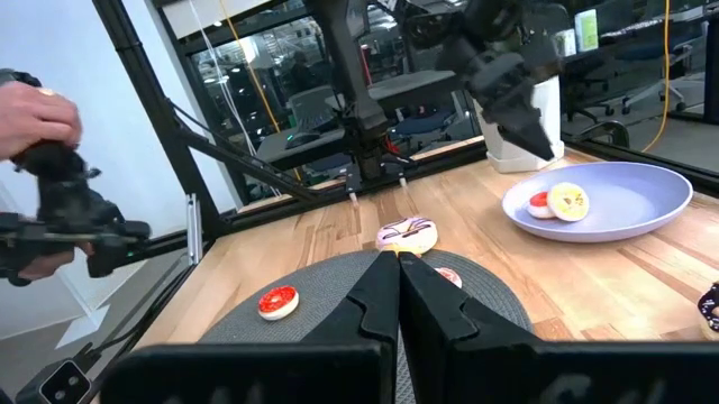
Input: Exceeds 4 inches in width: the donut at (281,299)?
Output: nope
